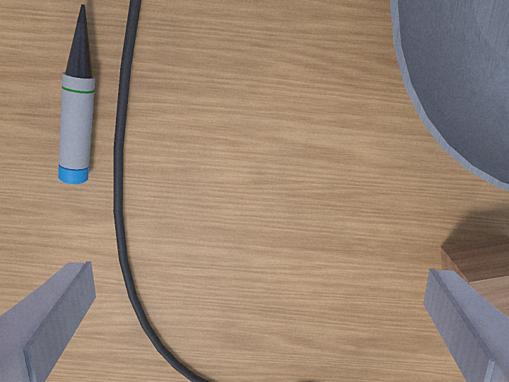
* **tool tip to the cube:** 19 centimeters
* **in-plane offset from the gripper's centerline to the spot at (243, 350):** 1 centimeter to the left, then 16 centimeters down
* **EE-frame vertical error the spot at (351, 27):** 6 centimeters up
* **horizontal and vertical fingertip correction for the marker:** 10 centimeters to the left, then 2 centimeters up
* **up-down alignment to the spot at (252, 338), tool frame:** 14 centimeters down
